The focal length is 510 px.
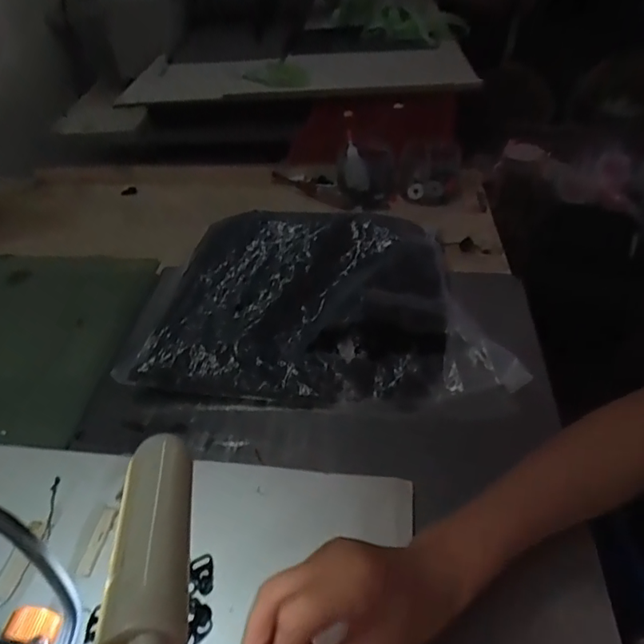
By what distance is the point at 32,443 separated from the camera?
1.419 feet

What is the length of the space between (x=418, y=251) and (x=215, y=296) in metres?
0.217

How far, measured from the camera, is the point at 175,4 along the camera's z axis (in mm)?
1198

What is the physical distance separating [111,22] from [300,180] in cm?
82.2

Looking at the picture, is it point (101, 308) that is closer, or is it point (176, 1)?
point (101, 308)

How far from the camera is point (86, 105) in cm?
121.2

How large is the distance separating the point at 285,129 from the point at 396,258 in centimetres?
65.7

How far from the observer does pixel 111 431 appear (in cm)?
43.9

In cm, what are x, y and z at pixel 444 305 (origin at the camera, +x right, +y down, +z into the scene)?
(11.5, -1.5, 47.7)

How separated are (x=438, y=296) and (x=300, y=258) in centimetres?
14.4

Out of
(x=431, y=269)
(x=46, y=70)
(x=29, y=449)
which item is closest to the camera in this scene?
(x=29, y=449)

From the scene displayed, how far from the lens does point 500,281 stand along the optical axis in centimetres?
54.8

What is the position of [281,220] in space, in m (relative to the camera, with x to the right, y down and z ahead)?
(-0.045, -0.112, 0.561)

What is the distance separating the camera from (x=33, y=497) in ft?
1.292

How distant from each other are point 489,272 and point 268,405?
0.294 m

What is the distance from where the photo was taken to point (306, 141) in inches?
41.73

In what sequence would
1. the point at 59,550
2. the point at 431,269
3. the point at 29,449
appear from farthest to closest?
the point at 431,269 > the point at 29,449 > the point at 59,550

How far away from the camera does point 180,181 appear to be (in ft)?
2.363

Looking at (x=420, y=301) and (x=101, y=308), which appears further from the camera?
(x=101, y=308)

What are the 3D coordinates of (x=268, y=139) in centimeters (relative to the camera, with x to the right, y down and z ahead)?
(-11.6, -39.8, 110.9)

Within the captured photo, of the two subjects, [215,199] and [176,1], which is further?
[176,1]

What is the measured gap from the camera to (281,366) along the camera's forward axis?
1.453ft

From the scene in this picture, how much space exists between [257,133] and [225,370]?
2.624 ft
